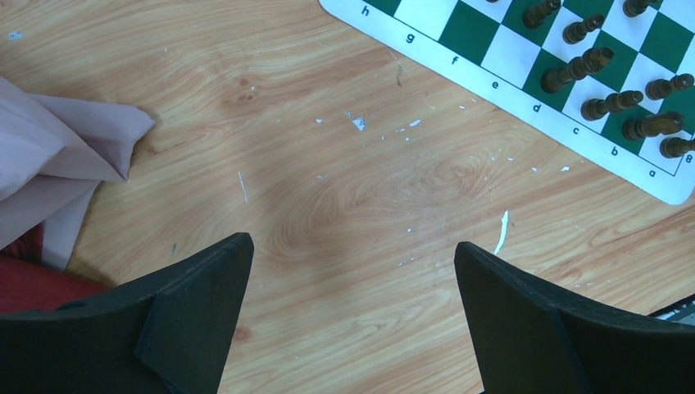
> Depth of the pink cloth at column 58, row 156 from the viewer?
Maybe 16.8 cm.
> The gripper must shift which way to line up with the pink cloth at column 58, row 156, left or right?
Left, judging by the image.
